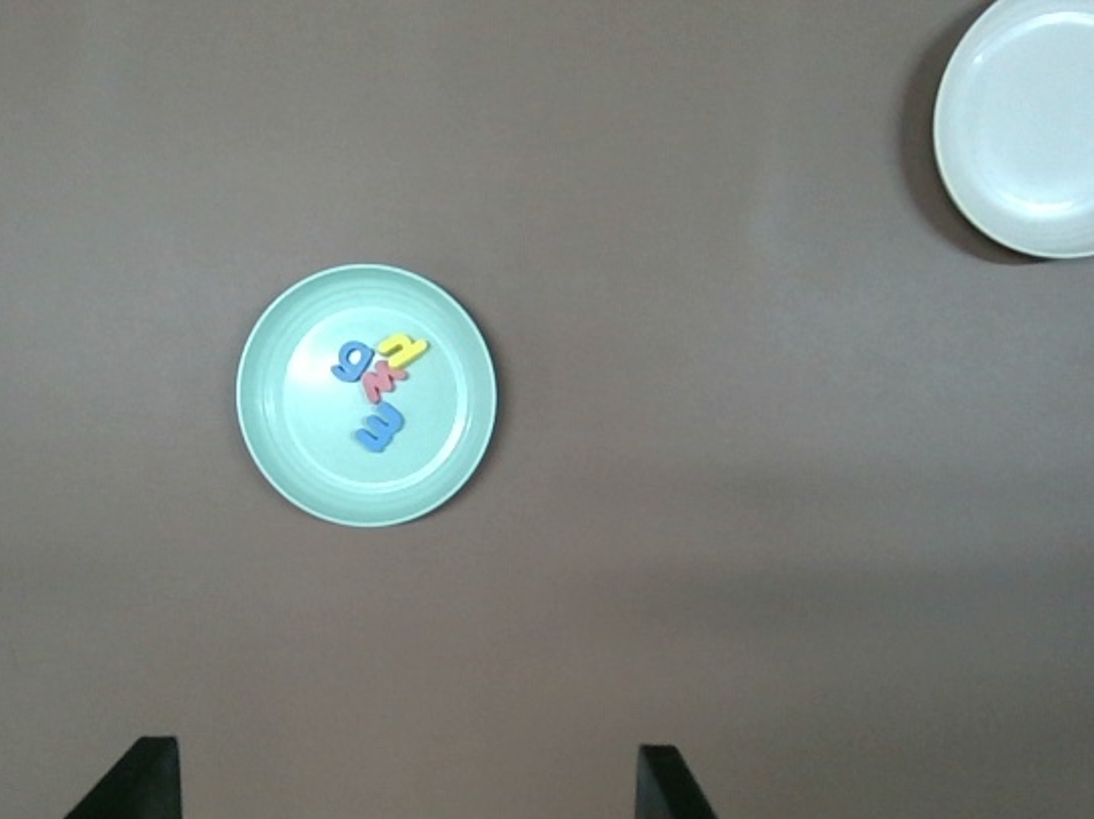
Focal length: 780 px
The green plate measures 7.9 inches across.
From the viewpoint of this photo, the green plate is 24.3 inches away.
